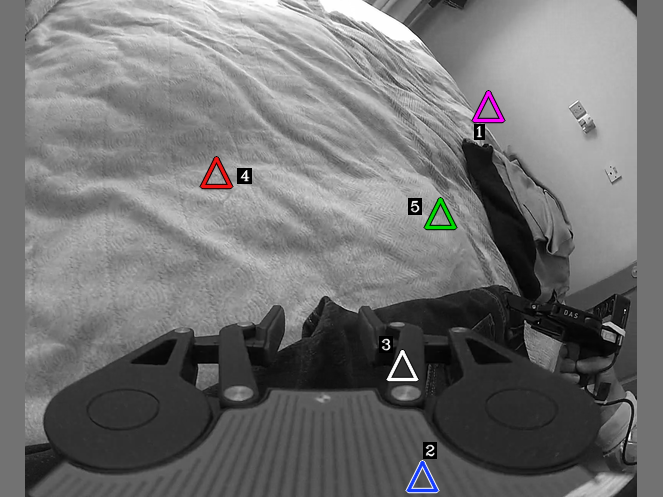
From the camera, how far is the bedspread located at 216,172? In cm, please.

about 23.0 cm

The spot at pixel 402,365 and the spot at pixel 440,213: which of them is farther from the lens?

the spot at pixel 440,213

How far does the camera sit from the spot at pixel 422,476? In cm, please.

about 3.8 cm

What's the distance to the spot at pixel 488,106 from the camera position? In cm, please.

about 142.4 cm

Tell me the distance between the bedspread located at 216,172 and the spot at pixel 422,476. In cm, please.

about 25.1 cm

